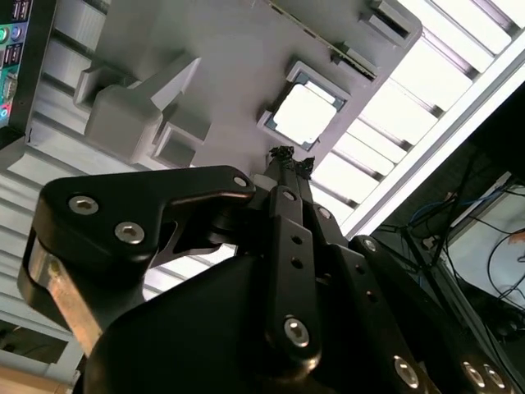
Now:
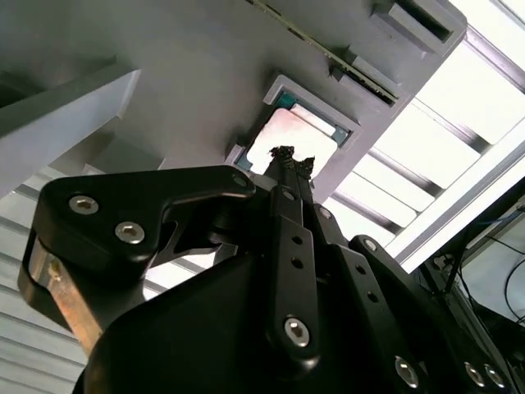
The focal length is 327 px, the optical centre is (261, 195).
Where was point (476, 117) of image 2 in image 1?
[433, 91]
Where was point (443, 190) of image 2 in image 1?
[413, 146]
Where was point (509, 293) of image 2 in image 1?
[491, 270]
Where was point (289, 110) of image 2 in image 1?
[304, 85]
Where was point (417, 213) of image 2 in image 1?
[395, 165]
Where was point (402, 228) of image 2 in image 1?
[384, 176]
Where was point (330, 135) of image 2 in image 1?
[332, 103]
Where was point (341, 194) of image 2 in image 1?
[338, 152]
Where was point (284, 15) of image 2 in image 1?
[301, 20]
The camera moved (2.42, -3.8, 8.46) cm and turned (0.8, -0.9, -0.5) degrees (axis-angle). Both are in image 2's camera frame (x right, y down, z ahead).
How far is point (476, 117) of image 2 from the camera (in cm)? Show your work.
In image 1: (433, 91)
Lens distortion: small
With the camera's turn undone = (433, 91) rotated by (-0.8, 0.9, 0.5) degrees = (440, 97)
Disparity in x = 440 - 476 = -36 px
Pixels from centre = 440 - 261 = 179 px
Depth = (focal length × move right - pixels from centre × move ahead) / disparity = (327 × 2.42 - 179 × 8.46) / (-36) = (791.34 - 1514.34) / (-36) = -723 / (-36) = 20.1 cm
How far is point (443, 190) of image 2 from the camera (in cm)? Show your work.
In image 1: (413, 146)
Lens distortion: small
With the camera's turn undone = (413, 146) rotated by (-0.8, 0.9, 0.5) degrees = (419, 152)
Disparity in y = 152 - 190 = -38 px
Pixels from centre = 152 - 195 = -43 px
Depth = (focal length × move down - pixels from centre × move ahead) / disparity = (327 × (-3.8) - (-43) × 8.46) / (-38) = (-1242.6 - (-363.78)) / (-38) = -878.82 / (-38) = 23.1 cm
